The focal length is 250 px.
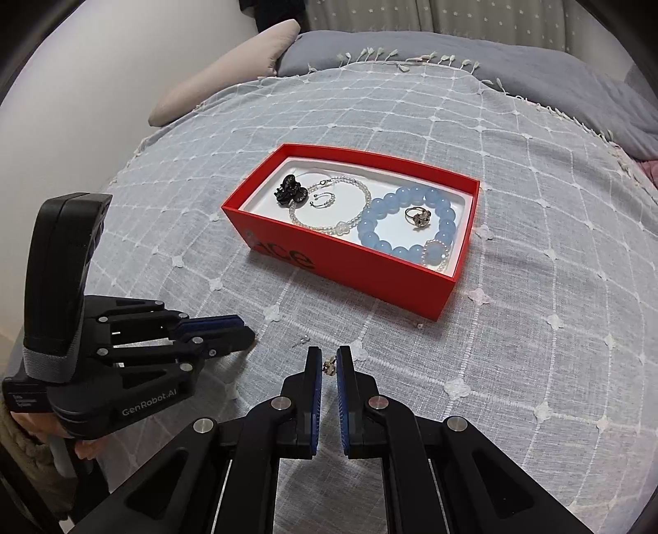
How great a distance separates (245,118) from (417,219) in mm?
483

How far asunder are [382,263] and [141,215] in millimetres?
435

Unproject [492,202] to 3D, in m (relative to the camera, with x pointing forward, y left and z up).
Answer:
(0.202, -0.159, 0.086)

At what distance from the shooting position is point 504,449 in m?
0.110

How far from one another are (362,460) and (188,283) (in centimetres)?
22.3

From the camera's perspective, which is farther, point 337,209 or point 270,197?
point 270,197

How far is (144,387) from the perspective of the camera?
0.086 metres

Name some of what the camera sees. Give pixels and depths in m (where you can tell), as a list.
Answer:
- tiny gold earring (328,366)
- blue bead bracelet (405,226)
- pearl bracelet (329,208)
- grey checked bedspread (535,288): 0.156 m

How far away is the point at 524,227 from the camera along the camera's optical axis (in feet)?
0.597

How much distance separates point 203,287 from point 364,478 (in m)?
0.211

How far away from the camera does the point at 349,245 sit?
14.0 centimetres

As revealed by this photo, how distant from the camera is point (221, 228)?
26.0 centimetres

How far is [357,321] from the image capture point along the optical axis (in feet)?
0.582

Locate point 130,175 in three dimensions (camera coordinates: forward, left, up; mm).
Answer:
(503, 575, 330)

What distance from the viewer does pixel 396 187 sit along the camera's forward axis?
0.179 metres

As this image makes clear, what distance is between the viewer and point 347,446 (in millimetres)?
68

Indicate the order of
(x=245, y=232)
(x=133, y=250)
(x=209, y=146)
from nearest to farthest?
(x=245, y=232) → (x=133, y=250) → (x=209, y=146)

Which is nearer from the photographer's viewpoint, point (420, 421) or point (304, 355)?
point (420, 421)
